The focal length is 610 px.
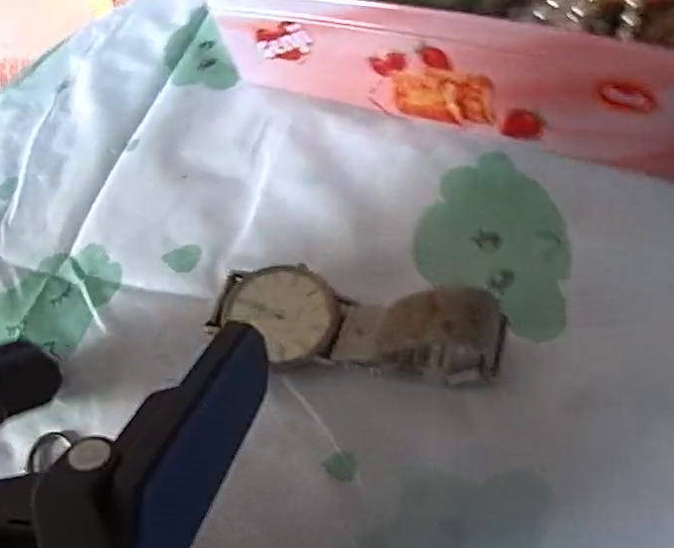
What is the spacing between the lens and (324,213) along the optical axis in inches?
7.56

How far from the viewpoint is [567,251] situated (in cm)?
16.2

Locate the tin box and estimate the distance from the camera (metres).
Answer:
(494,85), 0.173 metres

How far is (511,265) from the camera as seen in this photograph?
16.4cm

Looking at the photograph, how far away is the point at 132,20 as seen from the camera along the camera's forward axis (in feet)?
0.959

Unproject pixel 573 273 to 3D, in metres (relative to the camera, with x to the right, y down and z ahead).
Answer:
(0.064, 0.001, 0.157)

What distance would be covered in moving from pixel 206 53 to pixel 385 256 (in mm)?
148

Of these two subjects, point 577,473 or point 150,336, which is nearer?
point 577,473

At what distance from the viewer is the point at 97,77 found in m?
0.266

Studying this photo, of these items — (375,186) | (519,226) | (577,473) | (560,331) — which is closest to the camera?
(577,473)

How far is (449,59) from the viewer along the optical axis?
0.174 meters

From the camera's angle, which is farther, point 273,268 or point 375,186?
point 375,186

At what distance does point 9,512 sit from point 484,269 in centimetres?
13.3

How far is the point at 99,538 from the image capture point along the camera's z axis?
0.218 feet

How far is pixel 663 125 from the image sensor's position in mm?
150

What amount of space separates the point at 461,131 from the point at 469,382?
0.300 ft

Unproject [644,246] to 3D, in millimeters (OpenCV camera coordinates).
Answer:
(86, -6, 155)

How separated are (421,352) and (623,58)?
0.093 m

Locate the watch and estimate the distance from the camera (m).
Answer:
[360, 327], 0.157 m
